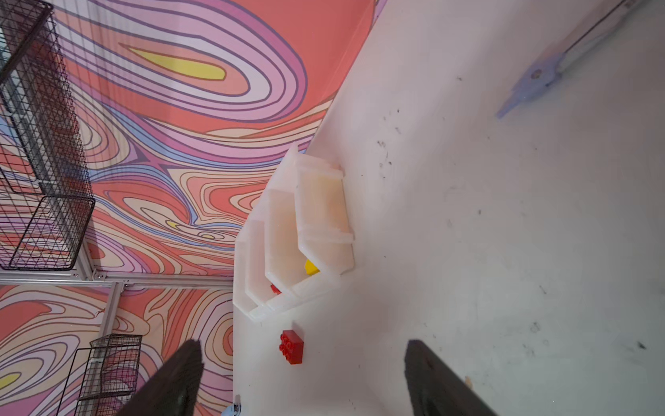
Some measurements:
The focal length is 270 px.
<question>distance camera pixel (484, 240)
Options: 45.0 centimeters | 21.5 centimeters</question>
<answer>21.5 centimeters</answer>
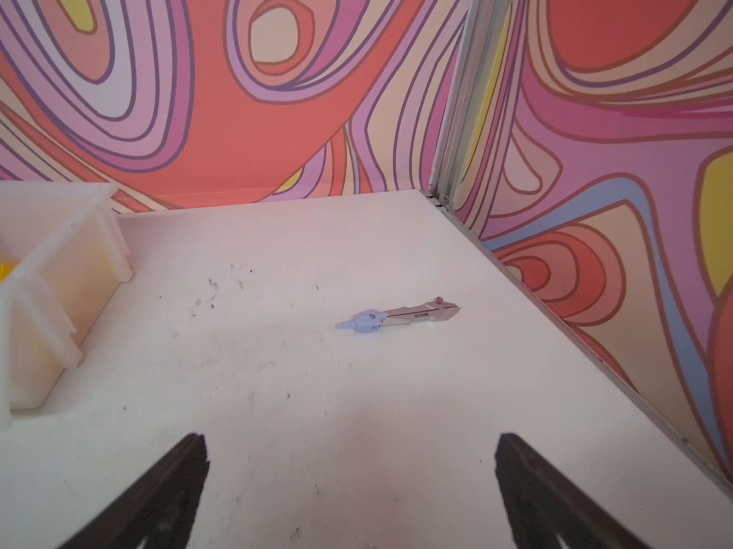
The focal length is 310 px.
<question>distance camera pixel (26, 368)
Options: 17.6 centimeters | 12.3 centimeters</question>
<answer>17.6 centimeters</answer>
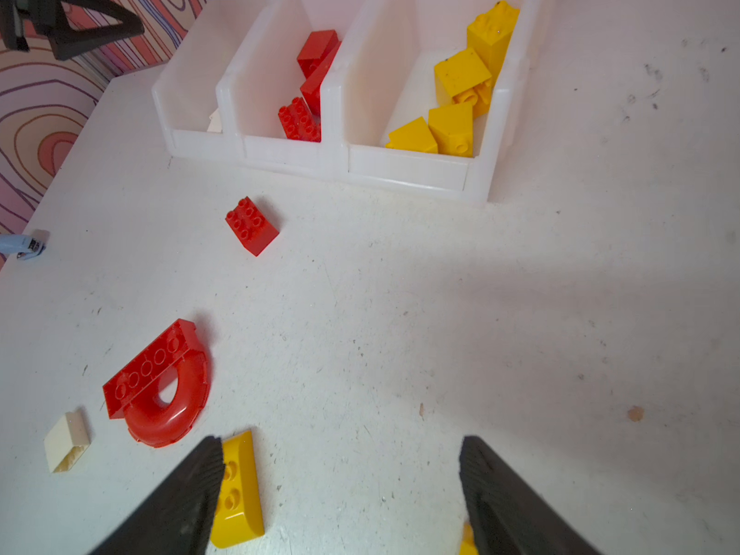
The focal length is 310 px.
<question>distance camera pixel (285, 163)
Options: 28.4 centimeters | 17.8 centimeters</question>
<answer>28.4 centimeters</answer>
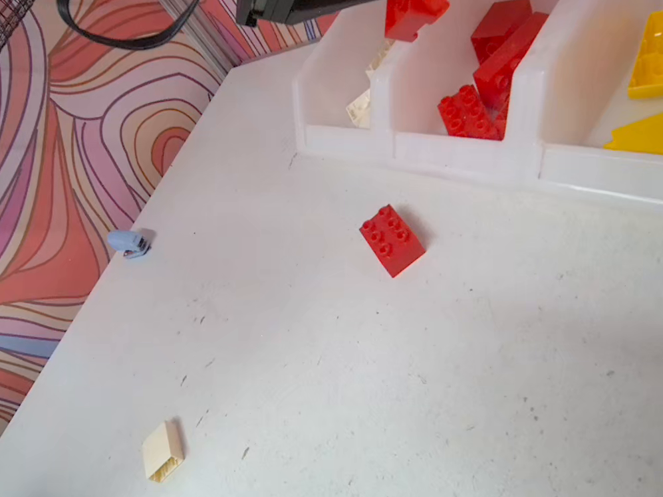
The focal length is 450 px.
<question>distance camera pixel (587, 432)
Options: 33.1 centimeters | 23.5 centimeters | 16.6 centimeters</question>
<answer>23.5 centimeters</answer>
